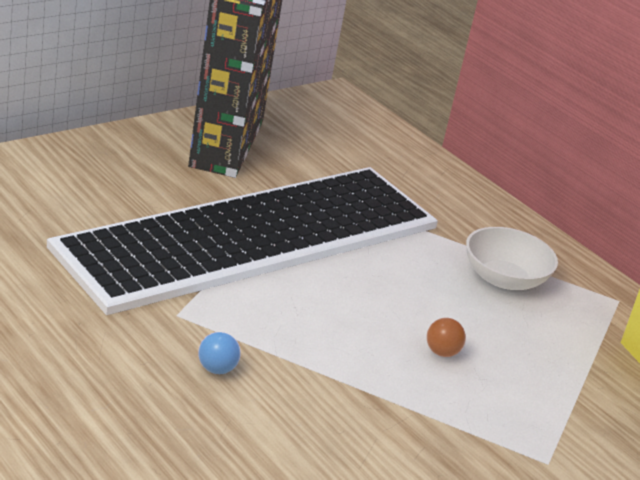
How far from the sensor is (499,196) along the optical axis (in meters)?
1.656

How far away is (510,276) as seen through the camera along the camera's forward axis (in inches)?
56.59

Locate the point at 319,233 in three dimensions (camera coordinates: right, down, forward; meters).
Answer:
(-0.001, -0.007, 1.480)

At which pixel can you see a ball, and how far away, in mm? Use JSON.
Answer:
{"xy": [219, 353], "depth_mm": 1244}

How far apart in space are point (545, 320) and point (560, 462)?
0.755 feet

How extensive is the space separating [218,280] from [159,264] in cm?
6.3

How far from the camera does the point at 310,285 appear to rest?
4.659 ft

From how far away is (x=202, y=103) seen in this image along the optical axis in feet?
5.060

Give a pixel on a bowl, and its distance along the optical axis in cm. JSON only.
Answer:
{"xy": [510, 257], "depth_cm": 152.2}

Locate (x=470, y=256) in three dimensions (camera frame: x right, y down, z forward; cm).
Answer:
(16.5, 1.8, 146.4)

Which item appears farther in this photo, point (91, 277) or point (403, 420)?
point (91, 277)

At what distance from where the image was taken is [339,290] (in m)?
1.421

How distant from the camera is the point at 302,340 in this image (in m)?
1.335

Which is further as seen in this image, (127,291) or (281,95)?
(281,95)

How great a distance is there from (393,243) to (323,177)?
6.01 inches

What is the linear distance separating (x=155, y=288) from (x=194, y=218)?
14.4 centimetres

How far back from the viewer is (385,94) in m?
3.503

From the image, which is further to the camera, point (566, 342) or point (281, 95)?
point (281, 95)

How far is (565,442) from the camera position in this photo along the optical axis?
4.163 ft
